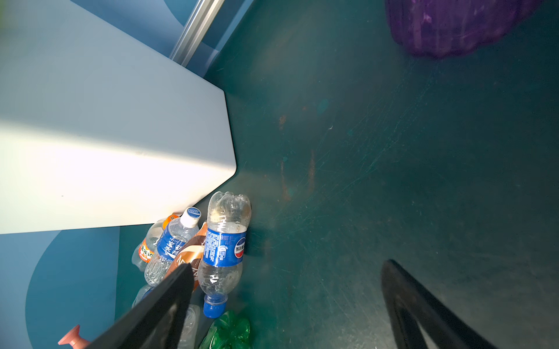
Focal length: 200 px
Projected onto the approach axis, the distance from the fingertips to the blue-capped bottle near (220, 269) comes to 113mm.
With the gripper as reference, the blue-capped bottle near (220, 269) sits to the left.
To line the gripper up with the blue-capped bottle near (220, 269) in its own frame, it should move 78mm left and 151mm down.
